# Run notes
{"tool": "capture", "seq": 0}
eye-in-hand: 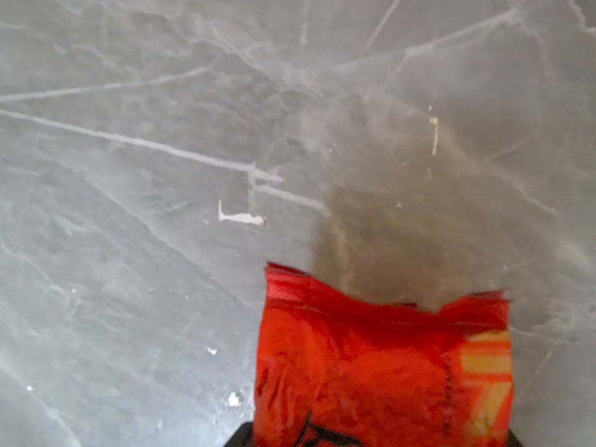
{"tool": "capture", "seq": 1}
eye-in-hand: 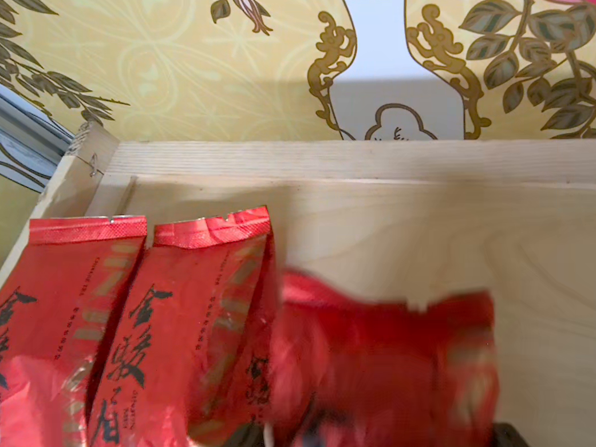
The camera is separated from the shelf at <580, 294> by 4 in.
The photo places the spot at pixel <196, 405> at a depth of 5 in.
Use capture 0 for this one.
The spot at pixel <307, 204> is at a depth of 4 in.
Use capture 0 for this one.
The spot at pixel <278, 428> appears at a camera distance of 3 in.
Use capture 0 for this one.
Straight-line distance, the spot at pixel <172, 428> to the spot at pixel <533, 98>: 5 in.
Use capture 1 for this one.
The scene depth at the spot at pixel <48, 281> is 7 in.
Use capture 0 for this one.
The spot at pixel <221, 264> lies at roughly 5 in from the camera.
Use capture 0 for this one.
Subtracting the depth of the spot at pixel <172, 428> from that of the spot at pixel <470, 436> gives -2 in.
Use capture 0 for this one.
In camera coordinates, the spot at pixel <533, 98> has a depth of 4 in.
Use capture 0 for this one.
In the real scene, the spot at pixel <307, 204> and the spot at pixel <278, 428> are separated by 2 in, point to point.
